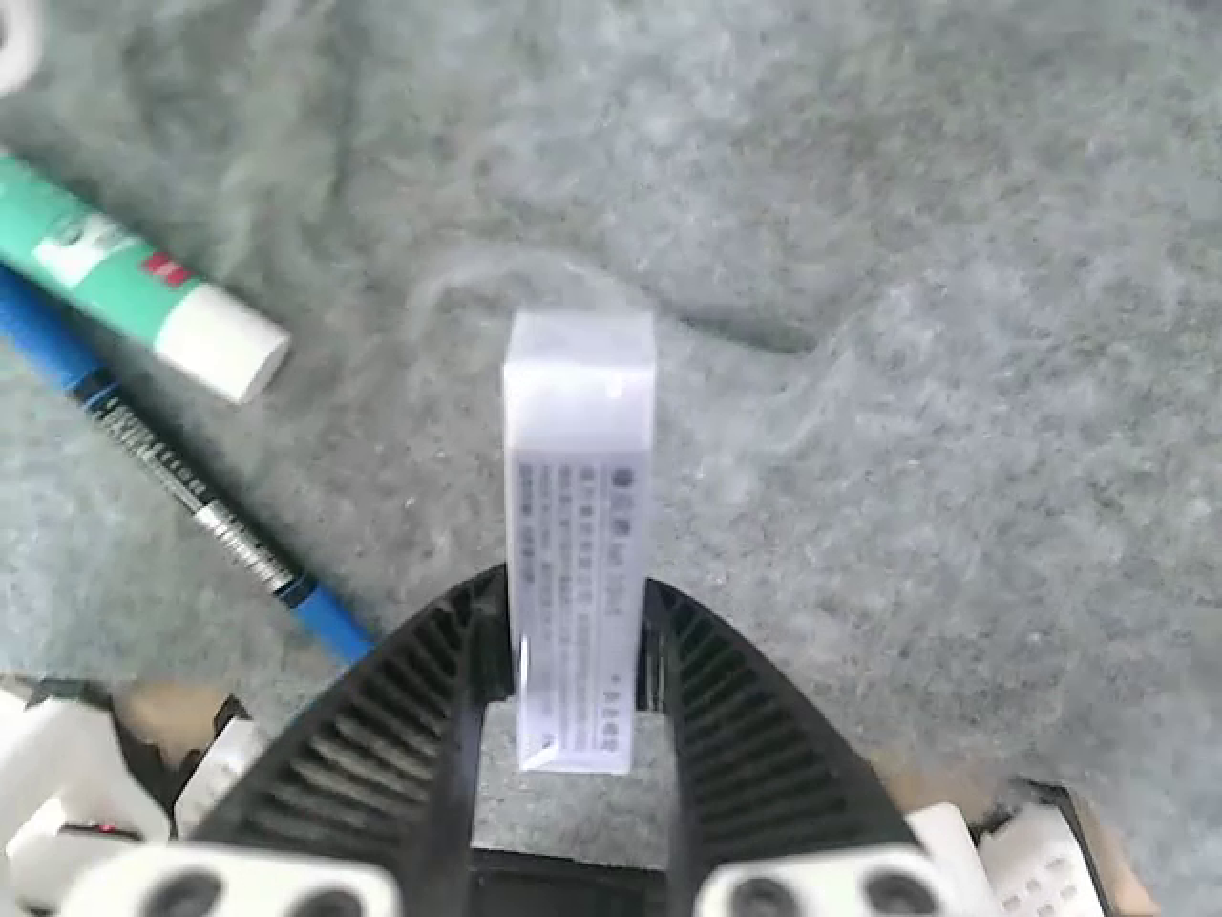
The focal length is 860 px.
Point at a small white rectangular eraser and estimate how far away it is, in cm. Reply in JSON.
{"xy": [577, 518], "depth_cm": 11.2}
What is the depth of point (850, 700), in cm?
23.7
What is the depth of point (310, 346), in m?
0.21
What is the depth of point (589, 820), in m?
0.26
